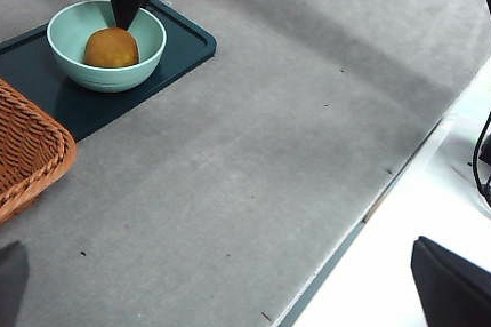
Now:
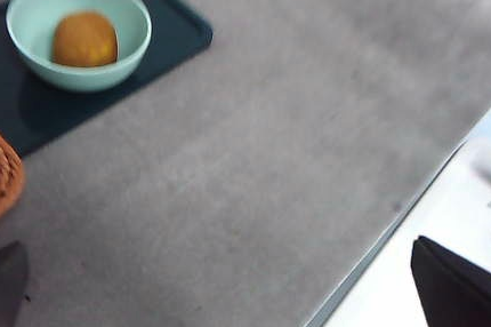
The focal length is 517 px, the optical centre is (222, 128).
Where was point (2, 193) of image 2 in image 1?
[60, 160]
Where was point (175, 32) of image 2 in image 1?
[184, 44]
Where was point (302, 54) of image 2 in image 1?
[294, 56]
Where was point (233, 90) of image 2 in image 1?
[238, 87]
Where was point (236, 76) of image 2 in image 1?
[240, 75]
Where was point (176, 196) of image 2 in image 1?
[199, 170]
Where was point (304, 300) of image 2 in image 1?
[316, 246]
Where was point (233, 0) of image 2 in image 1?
[231, 17]
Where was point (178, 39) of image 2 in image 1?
[187, 49]
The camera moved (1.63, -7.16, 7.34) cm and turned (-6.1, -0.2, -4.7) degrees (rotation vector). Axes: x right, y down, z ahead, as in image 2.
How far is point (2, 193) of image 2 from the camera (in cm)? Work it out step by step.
Match in image 1: (60, 160)
Lens distortion: small
Corrected for the turn = (60, 160) rotated by (6.1, 0.2, 4.7) degrees = (62, 92)
Shift in y = 92 - 193 = -101 px
Pixels from centre = 92 - 128 = -36 px
Depth = (focal length * move down - pixels from centre * move ahead) / shift = (517 * (-7.16) - (-36) * 7.34) / (-101) = (-3701.72 - (-264.24)) / (-101) = -3437.48 / (-101) = 34.0 cm
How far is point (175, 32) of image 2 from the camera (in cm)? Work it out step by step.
Match in image 1: (184, 44)
Lens distortion: small
Corrected for the turn = (184, 44) rotated by (6.1, 0.2, 4.7) degrees = (194, -16)
Shift in y = -16 - 32 = -48 px
Pixels from centre = -16 - 128 = -144 px
Depth = (focal length * move down - pixels from centre * move ahead) / shift = (517 * (-7.16) - (-144) * 7.34) / (-48) = (-3701.72 - (-1056.96)) / (-48) = -2644.76 / (-48) = 55.1 cm
